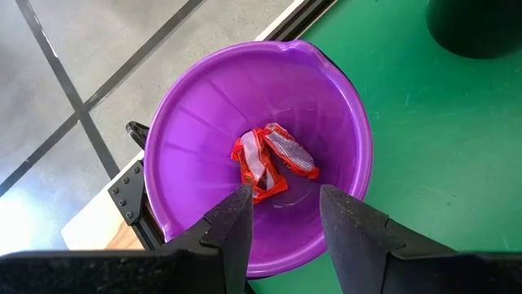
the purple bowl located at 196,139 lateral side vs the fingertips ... left
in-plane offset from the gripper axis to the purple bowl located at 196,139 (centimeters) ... left by 7.3, then down by 2.0
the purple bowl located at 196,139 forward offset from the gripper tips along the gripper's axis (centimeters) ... 13.9
